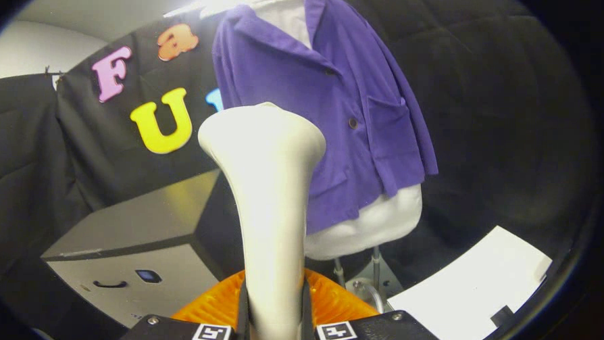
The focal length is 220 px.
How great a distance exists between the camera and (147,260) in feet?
0.735

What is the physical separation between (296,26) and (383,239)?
58.6cm

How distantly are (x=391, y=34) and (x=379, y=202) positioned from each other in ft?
3.019

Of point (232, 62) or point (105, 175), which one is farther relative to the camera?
point (105, 175)

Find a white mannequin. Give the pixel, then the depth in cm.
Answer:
(374, 224), 46.0 cm

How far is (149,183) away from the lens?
88.5cm

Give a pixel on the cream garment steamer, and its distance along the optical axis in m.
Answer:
[269, 194], 0.122 m

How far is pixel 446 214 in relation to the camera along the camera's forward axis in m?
0.864

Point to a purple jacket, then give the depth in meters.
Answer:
(340, 106), 0.410 meters

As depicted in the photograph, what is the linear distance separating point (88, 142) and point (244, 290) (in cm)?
126.7

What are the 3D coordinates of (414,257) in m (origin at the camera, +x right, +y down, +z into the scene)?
(0.675, 0.570, 1.078)

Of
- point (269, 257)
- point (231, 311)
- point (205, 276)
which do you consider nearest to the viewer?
point (231, 311)

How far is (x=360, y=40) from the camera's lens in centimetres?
38.5

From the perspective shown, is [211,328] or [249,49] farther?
[249,49]

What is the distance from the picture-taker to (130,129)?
2.712 feet

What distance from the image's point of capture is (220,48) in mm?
393

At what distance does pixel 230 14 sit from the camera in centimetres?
35.8

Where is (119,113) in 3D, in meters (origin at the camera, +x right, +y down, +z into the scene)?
(-0.893, -0.342, 0.795)

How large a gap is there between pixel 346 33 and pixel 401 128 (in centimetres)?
25.9

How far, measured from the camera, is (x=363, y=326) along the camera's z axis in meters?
0.062
